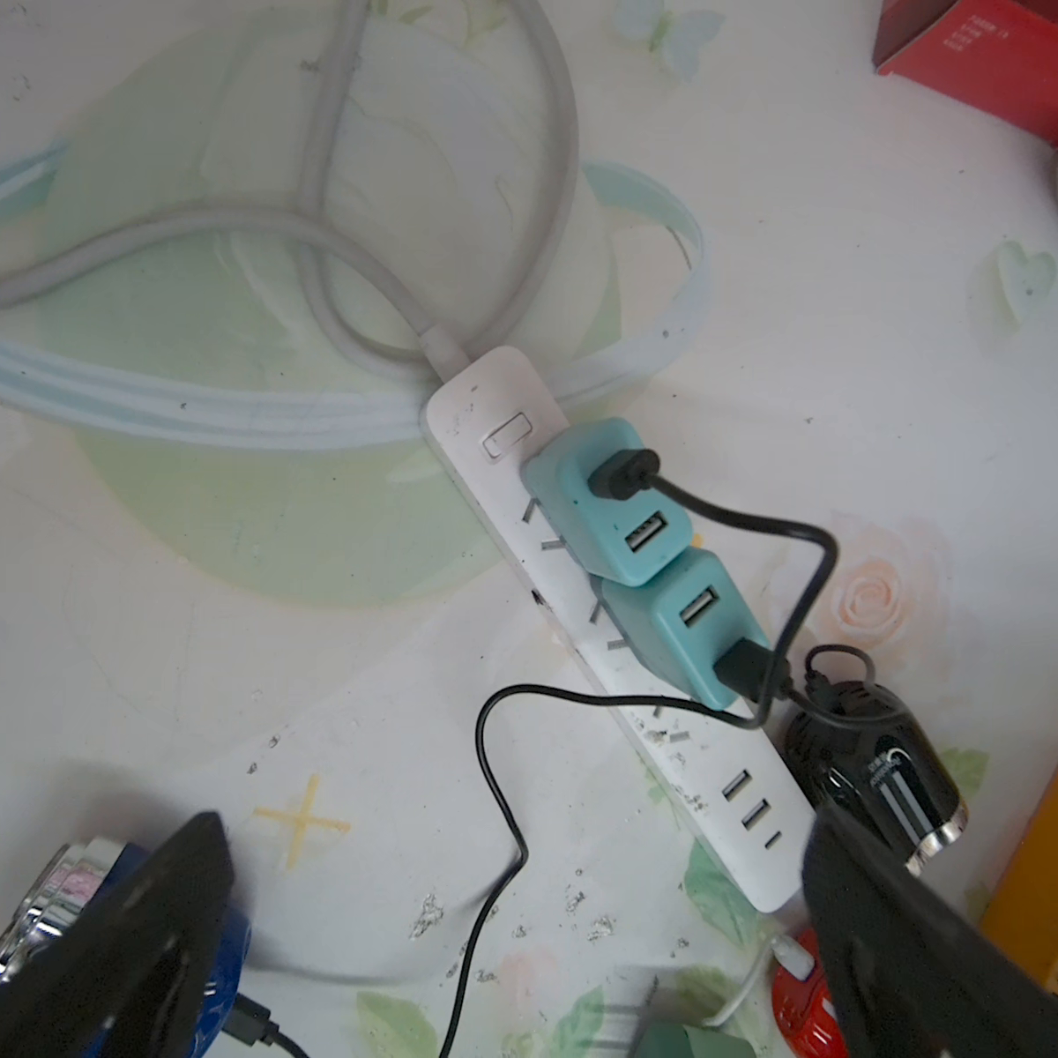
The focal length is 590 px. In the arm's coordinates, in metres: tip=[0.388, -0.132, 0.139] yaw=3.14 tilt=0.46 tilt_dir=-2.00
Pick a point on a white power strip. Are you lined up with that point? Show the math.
White power strip: at (492, 413)
Where the gripper would land: (455, 636)
Error right in the image ≈ 0.011 m
Error up in the image ≈ 0.076 m
Image right, in the arm's axes = (cos(yaw), sin(yaw)) = (cos(3.14), sin(3.14)) = (-1.000, 0.002)
Image up, in the arm's axes = (-sin(yaw), cos(yaw)) = (-0.002, -1.000)
Move = error right * image right + error up * image up = 0.011 * (-1.000, 0.002) + 0.076 * (-0.002, -1.000) = (-0.011, -0.076) m
Goal = tip + move = (0.388, -0.132) + (-0.011, -0.076) = (0.377, -0.208) m
Length of the move = sqrt((-0.011)^2 + (-0.076)^2) = 0.077 m
Lined up (within 0.02 m)? 0.077 >= 0.02, so no
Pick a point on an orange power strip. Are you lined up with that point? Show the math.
Orange power strip: at (1056, 923)
Where the gripper would land: (455, 636)
Error right in the image ≈ 0.261 m
Error up in the image ≈ -0.130 m
Image right, in the arm's axes = (cos(yaw), sin(yaw)) = (cos(3.14), sin(3.14)) = (-1.000, 0.002)
Image up, in the arm's axes = (-sin(yaw), cos(yaw)) = (-0.002, -1.000)
Move = error right * image right + error up * image up = 0.261 * (-1.000, 0.002) + (-0.130) * (-0.002, -1.000) = (-0.261, 0.131) m
Goal = tip + move = (0.388, -0.132) + (-0.261, 0.131) = (0.127, -0.001) m
Length of the move = sqrt((-0.261)^2 + 0.131^2) = 0.292 m
Lined up (within 0.02 m)? 0.292 >= 0.02, so no
